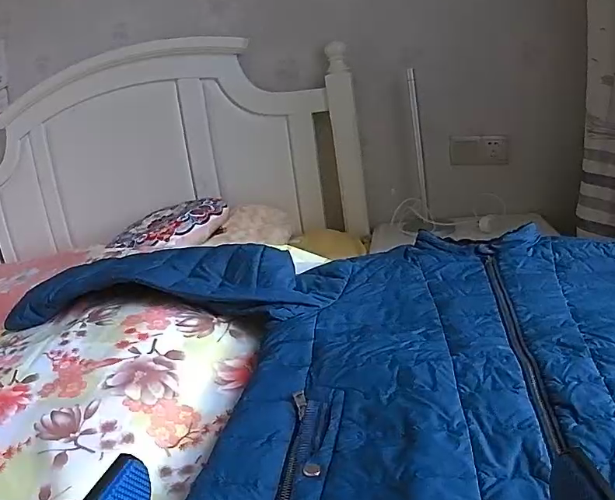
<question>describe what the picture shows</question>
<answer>A bedroom seen from a gripper camera, with a blue zip-up quilted jacket laid over a floral-covered bed, a white headboard behind it, and a bedside table with a cable on it next to a grey wall.</answer>
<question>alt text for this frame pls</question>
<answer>A blue quilted jacket spread out on a bed with floral bedding and a white headboard.</answer>
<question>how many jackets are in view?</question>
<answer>There is one jacket.</answer>
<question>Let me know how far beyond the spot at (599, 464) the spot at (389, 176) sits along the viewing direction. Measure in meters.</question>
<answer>Roughly 1.16m.</answer>
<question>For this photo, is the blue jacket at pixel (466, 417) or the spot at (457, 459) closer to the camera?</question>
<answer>The spot at (457, 459) is closer.</answer>
